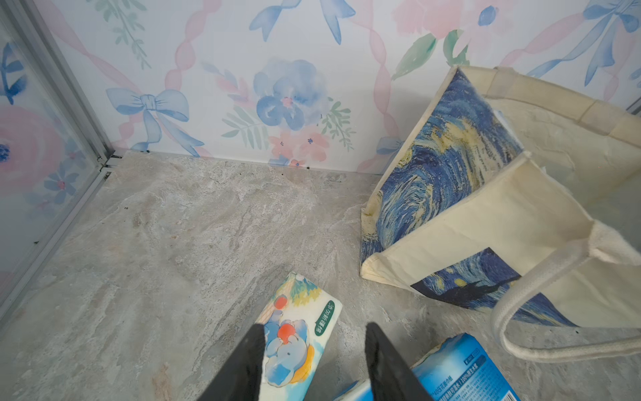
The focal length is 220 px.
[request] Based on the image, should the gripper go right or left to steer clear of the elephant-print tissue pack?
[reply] right
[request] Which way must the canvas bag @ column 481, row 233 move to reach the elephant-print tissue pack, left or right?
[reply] left
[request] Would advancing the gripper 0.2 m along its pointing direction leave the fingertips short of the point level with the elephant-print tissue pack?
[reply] No.
